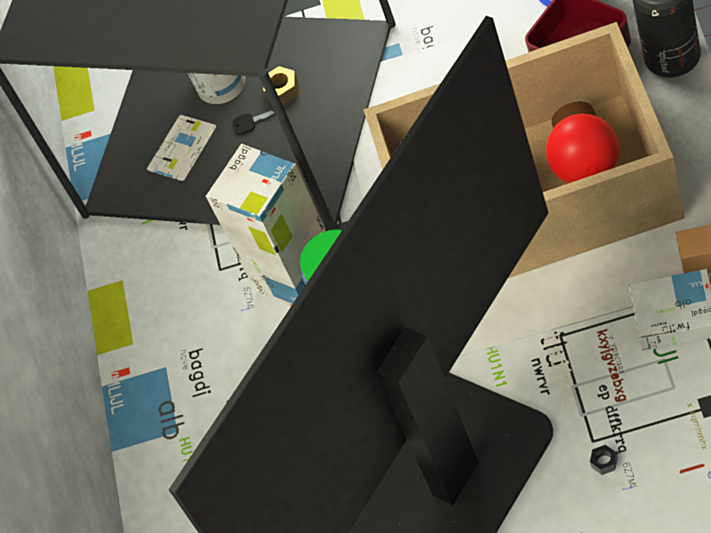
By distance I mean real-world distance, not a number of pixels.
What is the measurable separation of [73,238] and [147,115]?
198 millimetres

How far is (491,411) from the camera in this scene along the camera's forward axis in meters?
2.250

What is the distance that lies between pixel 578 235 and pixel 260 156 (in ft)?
1.184

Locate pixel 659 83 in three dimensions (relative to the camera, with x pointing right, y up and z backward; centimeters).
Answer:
(35.4, 21.4, -243.7)

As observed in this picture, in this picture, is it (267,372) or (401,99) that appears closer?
(267,372)

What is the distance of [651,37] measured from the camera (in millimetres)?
2377

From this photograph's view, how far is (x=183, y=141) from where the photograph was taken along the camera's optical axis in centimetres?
254.8

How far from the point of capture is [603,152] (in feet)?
7.477

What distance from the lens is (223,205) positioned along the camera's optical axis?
2.247m

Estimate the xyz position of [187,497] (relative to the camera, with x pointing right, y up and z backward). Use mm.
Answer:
(-142, -195, -1768)

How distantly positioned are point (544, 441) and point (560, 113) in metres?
0.399

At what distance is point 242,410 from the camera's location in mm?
1797

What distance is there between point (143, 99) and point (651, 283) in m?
0.711

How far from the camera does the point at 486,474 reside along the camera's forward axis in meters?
2.211

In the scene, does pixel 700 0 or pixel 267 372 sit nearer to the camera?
pixel 267 372

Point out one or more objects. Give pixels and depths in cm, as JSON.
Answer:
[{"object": "nut", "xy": [289, 88], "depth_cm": 252.8}]

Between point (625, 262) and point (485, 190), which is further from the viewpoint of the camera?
point (625, 262)

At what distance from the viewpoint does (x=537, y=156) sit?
7.934 ft
